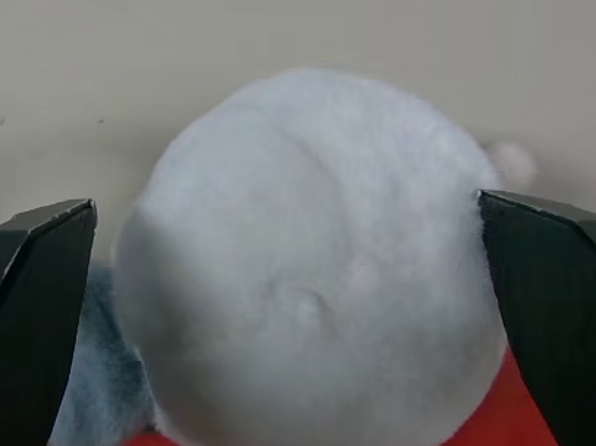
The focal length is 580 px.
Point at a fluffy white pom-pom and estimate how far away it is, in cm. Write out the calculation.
Position in the image: (306, 304)
Endpoints: (116, 283), (486, 267)
Size in the image = √((486 − 116)² + (283 − 267)²) = 370 px
True size ≈ 6.2 cm
Depth = focal length × true size ÷ size in the image = 580 × 6.2 ÷ 370 = 9.7 cm
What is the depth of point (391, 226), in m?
0.094
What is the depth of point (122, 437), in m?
0.114
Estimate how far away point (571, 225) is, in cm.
7.5
